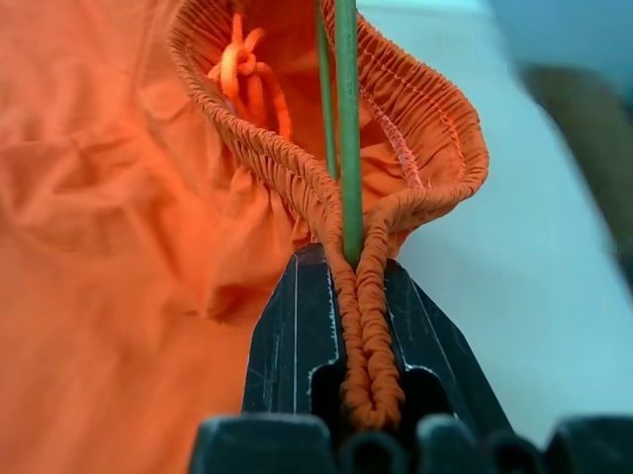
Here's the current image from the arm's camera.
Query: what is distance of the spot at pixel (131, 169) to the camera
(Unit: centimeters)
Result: Roughly 20.3 centimeters
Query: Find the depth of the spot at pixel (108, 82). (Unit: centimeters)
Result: Roughly 23.7 centimeters
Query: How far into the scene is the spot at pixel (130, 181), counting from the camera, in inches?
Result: Roughly 7.8 inches
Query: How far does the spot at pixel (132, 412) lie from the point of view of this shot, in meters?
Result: Roughly 0.149 meters
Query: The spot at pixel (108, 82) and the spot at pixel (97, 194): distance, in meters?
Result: Roughly 0.086 meters
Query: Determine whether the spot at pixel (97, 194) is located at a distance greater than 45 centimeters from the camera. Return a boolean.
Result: False
